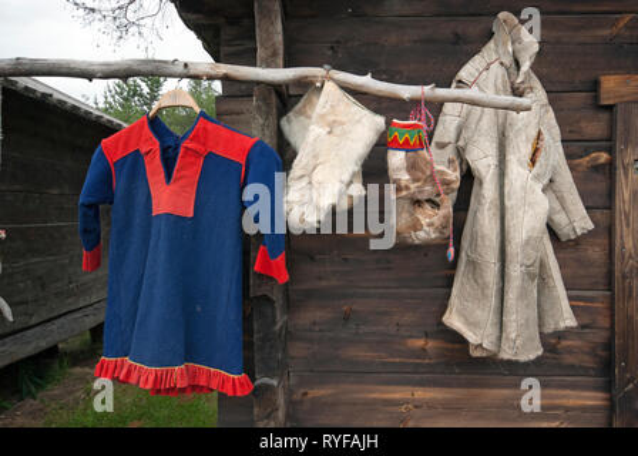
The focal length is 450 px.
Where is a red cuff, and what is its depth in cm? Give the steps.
Location: (271, 265)
Edge pixels: (257, 254), (286, 277)
Span in pixels = √((286 − 257)² + (277 − 254)²) = 37 px
Physical span ≈ 11.8 cm
Distance = focal length × physical span ÷ span in pixels = 450 × 11.8 ÷ 37 = 143.5 cm
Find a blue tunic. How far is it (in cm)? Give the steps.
Location: (177, 251)
Edge pixels: (174, 394), (202, 111)
Span in pixels = √((202 − 174)² + (394 − 111)²) = 284 px
Physical span ≈ 89.7 cm
Distance = focal length × physical span ÷ span in pixels = 450 × 89.7 ÷ 284 = 142.1 cm
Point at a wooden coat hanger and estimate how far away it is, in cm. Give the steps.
Location: (174, 101)
Edge pixels: (148, 113), (194, 99)
Span in pixels = √((194 − 148)² + (113 − 99)²) = 48 px
Physical span ≈ 15.2 cm
Distance = focal length × physical span ÷ span in pixels = 450 × 15.2 ÷ 48 = 142.5 cm
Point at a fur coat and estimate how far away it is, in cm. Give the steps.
Location: (510, 204)
Edge pixels: (501, 13), (513, 358)
Span in pixels = √((513 − 501)² + (358 − 13)²) = 345 px
Physical span ≈ 120.1 cm
Distance = focal length × physical span ÷ span in pixels = 450 × 120.1 ÷ 345 = 156.7 cm
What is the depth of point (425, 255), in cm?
177.6
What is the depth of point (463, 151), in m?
1.585
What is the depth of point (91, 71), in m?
1.365
